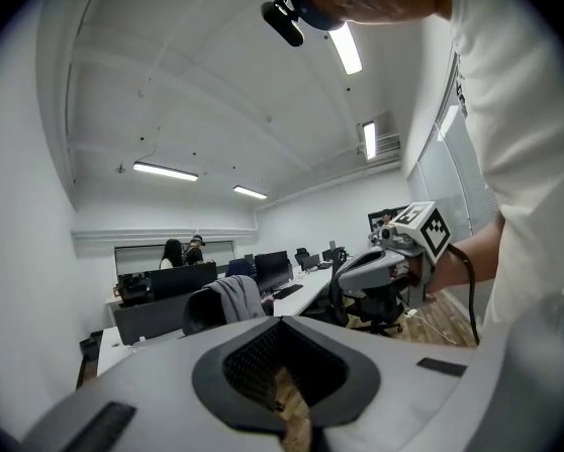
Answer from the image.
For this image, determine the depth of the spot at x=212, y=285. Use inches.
Around 20.5 inches.
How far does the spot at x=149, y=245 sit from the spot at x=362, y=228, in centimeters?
Roughly 619.6 centimeters in a straight line.
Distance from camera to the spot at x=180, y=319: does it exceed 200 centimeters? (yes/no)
no
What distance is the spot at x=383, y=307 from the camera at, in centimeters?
The depth is 125.8 centimeters.
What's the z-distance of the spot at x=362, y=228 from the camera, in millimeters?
The camera is 4395 millimeters from the spot at x=362, y=228.
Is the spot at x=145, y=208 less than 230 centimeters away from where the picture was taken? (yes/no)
no
